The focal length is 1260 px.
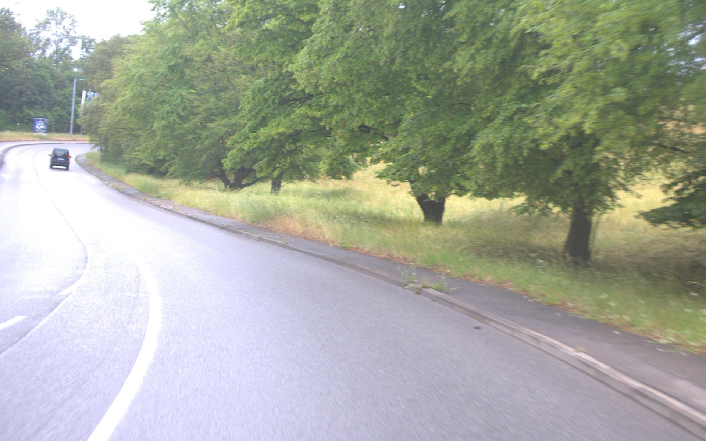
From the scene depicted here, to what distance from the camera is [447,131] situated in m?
24.5

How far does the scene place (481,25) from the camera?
74.0ft

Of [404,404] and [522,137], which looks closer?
[404,404]

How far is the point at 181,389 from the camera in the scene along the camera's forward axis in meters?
9.81

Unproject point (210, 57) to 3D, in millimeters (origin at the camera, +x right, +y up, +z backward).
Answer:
(-7518, 8425, -67353)

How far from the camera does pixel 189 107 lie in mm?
68143

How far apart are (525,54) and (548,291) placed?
6186 mm

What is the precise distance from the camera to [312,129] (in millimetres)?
42454

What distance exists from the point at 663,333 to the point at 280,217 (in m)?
27.4

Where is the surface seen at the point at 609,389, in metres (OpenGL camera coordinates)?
(2.06, -1.37, -10.03)

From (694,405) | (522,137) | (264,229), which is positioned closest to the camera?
(694,405)

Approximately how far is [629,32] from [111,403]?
7461 mm

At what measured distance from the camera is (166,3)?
6987 cm

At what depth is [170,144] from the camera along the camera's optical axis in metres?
77.1

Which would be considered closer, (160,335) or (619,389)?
(619,389)

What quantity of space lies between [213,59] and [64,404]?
5863 centimetres

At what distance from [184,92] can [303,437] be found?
61810mm

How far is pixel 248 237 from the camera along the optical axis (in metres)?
34.0

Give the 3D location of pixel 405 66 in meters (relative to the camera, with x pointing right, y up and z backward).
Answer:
(1.12, 3.03, -25.74)

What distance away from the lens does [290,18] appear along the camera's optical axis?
43.1 metres

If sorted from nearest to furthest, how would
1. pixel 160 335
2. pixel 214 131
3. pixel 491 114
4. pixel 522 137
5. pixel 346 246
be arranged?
pixel 160 335
pixel 522 137
pixel 491 114
pixel 346 246
pixel 214 131

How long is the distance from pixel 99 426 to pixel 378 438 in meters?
1.81
